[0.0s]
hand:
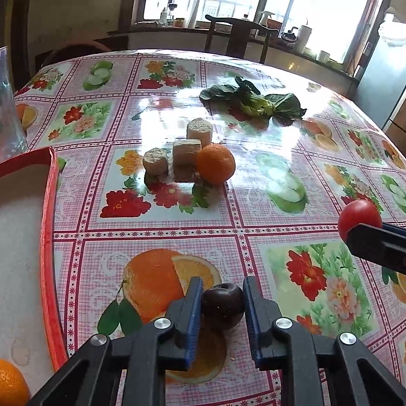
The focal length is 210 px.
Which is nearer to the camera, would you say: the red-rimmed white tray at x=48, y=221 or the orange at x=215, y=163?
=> red-rimmed white tray
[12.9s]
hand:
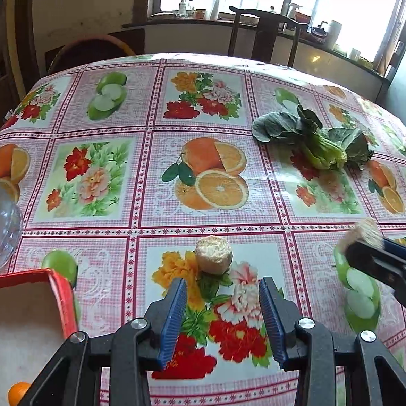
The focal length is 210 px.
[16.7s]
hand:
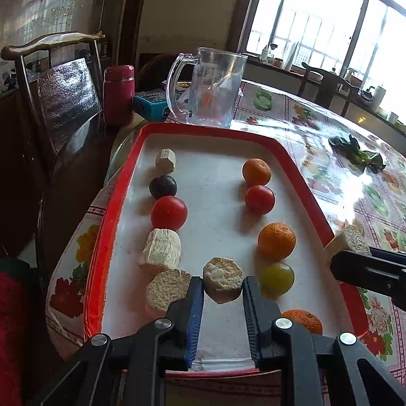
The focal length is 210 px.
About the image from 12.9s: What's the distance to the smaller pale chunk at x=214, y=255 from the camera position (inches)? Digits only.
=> 5.3
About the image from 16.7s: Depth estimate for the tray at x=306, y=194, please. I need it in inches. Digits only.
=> 9.4
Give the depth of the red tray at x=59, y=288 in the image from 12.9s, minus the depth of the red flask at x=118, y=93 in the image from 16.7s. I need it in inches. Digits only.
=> -9.3
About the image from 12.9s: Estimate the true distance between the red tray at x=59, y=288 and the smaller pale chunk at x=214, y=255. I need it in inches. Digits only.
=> 3.9
